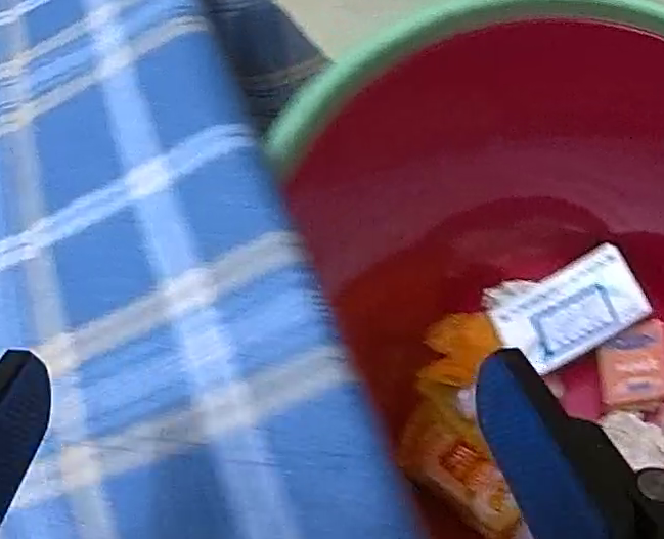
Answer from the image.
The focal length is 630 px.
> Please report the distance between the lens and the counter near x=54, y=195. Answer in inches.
Approx. 8.2 inches.
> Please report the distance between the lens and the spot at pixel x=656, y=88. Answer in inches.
Approx. 9.2 inches.
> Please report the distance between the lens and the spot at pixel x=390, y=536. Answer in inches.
Approx. 5.4 inches.
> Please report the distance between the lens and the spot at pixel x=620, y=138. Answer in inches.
Approx. 10.7 inches.
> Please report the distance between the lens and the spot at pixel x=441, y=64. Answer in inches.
Approx. 9.7 inches.
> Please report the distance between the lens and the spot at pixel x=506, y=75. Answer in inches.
Approx. 10.0 inches.
